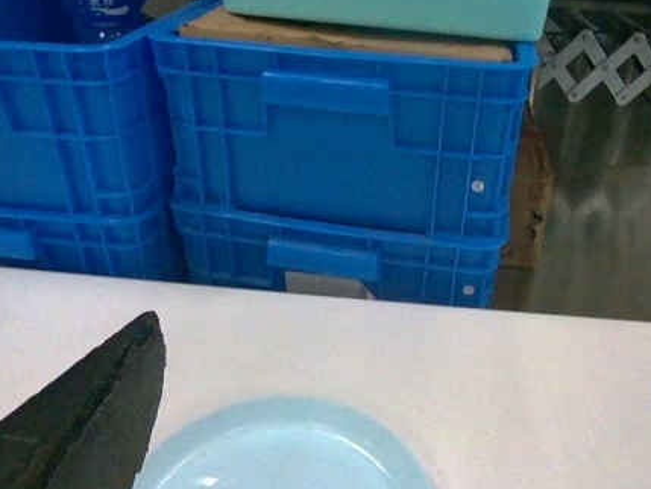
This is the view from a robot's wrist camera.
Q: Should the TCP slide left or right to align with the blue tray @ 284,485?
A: Left.
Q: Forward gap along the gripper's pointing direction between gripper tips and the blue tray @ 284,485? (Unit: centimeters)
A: 15.6 centimeters.
